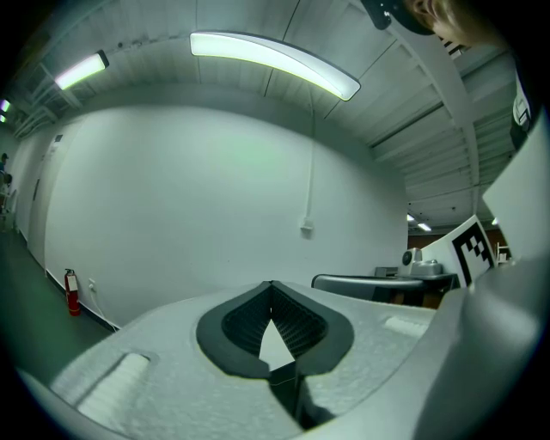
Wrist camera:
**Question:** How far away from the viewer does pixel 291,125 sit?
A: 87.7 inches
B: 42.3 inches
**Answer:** B

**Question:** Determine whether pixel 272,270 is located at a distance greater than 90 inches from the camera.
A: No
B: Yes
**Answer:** A

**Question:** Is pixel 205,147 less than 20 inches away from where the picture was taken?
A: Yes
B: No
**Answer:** B

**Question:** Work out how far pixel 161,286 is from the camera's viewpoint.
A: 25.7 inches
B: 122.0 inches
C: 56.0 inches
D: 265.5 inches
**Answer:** A

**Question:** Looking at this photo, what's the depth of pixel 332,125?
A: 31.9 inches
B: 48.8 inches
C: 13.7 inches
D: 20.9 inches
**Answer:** B

